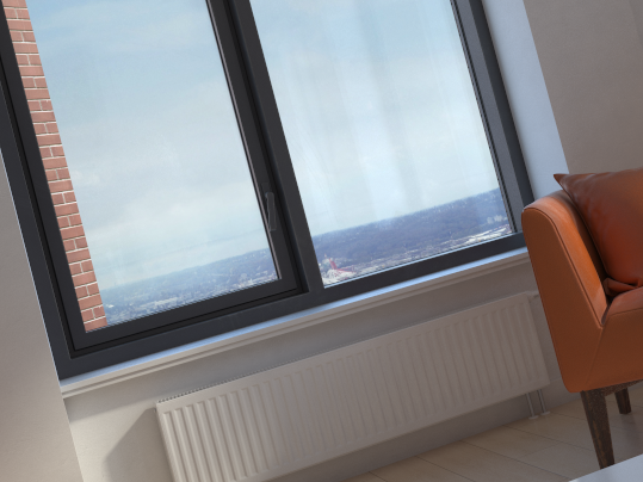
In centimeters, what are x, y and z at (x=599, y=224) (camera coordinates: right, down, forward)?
(88, -5, 330)

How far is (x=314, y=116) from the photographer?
4.19 m

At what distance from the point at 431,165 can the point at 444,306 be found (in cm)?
65

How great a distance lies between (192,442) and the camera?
3586 millimetres

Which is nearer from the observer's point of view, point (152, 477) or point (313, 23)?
point (152, 477)

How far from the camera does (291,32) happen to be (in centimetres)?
418

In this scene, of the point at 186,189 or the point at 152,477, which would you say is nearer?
the point at 152,477

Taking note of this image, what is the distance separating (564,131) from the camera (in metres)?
3.94

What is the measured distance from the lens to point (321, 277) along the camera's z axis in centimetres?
403

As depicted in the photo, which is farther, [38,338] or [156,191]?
[156,191]

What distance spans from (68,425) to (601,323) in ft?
5.59

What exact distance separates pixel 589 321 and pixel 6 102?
2240 mm

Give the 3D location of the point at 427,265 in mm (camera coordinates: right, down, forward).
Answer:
(417, 95, 4138)

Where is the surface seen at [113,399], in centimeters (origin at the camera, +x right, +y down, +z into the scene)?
(-69, 53, 364)

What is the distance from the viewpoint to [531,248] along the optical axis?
116 inches

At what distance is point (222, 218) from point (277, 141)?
0.37m

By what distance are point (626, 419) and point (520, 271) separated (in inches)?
28.8

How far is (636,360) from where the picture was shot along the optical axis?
2886 mm

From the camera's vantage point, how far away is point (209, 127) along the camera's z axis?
161 inches

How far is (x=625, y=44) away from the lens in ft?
13.2

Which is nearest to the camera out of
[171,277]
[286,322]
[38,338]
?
[38,338]

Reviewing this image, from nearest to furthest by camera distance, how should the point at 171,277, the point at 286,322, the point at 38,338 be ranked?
the point at 38,338 < the point at 286,322 < the point at 171,277

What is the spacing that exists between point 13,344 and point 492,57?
2.15 m
